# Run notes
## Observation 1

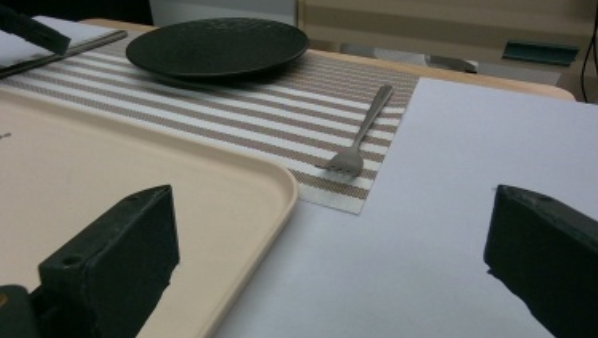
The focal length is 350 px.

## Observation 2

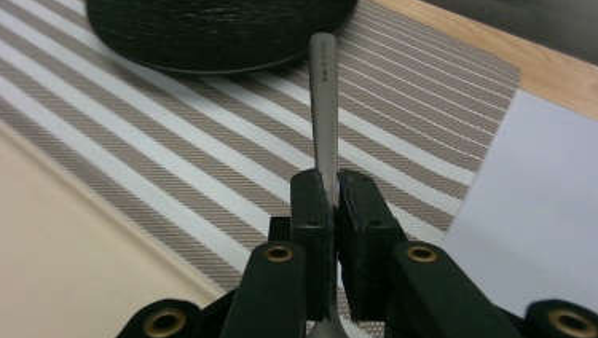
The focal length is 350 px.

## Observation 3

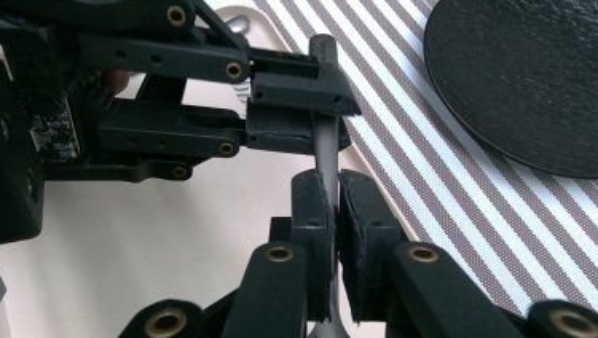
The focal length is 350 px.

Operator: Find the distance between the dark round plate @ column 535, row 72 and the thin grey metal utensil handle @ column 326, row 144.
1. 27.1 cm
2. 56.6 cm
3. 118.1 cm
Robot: 1.
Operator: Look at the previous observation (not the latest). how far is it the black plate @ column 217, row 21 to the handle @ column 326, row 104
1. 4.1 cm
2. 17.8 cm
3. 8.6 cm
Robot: 2.
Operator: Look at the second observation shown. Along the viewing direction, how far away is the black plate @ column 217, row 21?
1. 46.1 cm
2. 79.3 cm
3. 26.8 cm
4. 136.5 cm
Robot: 3.
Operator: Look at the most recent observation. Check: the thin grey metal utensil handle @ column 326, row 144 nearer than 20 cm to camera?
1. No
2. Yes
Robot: 2.
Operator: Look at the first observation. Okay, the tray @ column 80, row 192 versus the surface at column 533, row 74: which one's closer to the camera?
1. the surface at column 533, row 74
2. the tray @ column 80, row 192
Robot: 2.
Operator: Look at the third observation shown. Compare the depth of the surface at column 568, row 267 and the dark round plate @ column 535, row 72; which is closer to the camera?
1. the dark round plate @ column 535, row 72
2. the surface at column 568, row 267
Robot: 2.
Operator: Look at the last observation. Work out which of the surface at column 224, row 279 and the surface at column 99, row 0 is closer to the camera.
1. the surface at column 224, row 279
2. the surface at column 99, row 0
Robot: 2.
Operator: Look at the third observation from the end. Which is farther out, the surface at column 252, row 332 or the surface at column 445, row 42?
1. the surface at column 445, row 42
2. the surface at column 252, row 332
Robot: 1.
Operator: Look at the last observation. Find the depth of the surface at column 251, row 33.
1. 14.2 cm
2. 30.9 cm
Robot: 2.
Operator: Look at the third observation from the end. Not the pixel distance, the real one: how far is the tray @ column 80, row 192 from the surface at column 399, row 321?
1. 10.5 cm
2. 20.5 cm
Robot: 2.
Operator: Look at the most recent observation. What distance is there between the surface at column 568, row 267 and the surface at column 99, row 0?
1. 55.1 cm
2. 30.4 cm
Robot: 2.
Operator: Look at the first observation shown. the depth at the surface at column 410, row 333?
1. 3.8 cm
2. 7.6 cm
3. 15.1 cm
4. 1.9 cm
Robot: 3.
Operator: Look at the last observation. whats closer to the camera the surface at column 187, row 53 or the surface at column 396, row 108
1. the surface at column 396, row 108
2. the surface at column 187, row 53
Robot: 2.
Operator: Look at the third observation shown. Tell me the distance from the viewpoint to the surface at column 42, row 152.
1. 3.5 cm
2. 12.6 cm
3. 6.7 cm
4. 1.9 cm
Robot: 2.
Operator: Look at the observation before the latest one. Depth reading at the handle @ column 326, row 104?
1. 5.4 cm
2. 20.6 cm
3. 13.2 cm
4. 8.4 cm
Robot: 3.
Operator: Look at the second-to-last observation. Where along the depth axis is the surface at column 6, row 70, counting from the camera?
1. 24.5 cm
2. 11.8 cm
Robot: 1.
